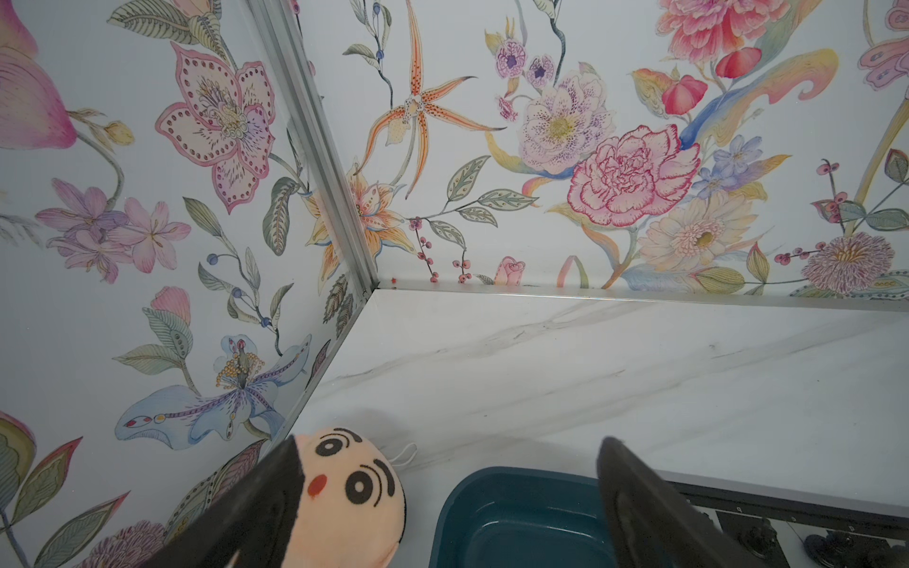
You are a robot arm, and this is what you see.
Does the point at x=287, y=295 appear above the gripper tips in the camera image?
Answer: Yes.
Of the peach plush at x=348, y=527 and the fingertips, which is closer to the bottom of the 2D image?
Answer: The peach plush at x=348, y=527 is closer to the bottom edge than the fingertips.
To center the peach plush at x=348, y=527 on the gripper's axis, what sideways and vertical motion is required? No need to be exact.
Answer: You'd move 3in to the left and 7in down.
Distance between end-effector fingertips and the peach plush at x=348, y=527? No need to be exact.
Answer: About 8in straight-line.
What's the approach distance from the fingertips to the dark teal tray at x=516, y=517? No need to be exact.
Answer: That'd be 4in.
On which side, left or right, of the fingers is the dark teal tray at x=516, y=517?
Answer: Going by the photo, right.
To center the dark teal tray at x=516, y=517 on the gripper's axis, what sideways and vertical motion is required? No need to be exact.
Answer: It's 2in to the right and 9in down.
